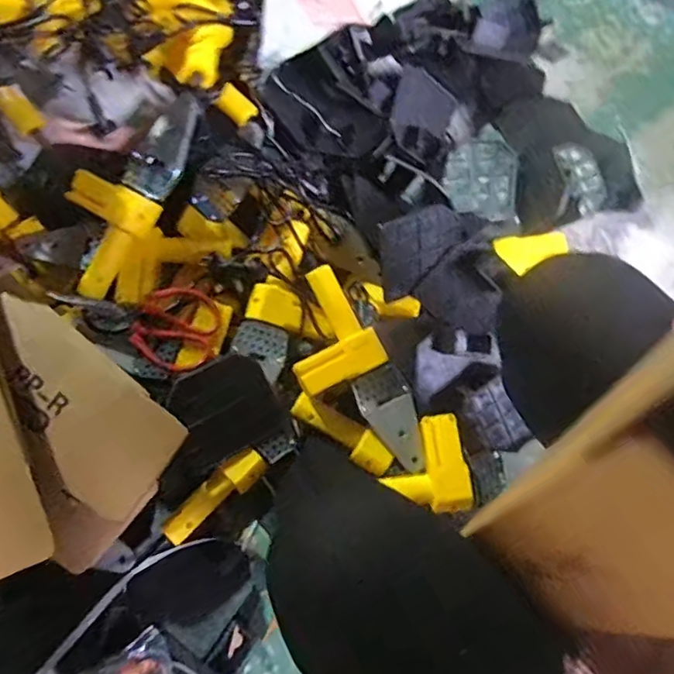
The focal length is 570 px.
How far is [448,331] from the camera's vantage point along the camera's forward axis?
810mm

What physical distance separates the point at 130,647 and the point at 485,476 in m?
0.46

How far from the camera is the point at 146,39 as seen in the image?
68.5 cm

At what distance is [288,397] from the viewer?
29.47 inches

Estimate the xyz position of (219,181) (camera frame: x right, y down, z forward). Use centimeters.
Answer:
(-16.0, -21.1, 77.9)

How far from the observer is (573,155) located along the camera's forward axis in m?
0.88

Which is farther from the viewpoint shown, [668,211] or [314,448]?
[668,211]

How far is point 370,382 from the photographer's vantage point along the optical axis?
2.387 ft

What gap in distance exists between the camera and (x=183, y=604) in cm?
68.9

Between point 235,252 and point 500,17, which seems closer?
point 235,252

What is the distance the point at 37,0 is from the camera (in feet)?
2.07

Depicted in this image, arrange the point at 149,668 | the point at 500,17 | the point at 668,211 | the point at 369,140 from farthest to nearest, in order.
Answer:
1. the point at 500,17
2. the point at 668,211
3. the point at 369,140
4. the point at 149,668

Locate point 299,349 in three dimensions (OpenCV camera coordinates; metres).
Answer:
(-0.057, 0.019, 0.865)

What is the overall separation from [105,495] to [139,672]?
0.22 m

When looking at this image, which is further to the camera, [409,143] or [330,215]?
[409,143]

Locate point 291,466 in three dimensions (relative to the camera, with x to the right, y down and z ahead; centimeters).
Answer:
(-5.9, 16.8, 74.0)

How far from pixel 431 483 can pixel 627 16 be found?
97.7cm

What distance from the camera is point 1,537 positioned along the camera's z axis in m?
0.55

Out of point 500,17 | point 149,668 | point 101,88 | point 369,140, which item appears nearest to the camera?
point 149,668

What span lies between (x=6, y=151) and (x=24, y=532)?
0.52 m

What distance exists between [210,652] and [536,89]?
104.6cm

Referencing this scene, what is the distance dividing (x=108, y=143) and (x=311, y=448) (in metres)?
0.48

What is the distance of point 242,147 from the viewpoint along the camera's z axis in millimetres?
737
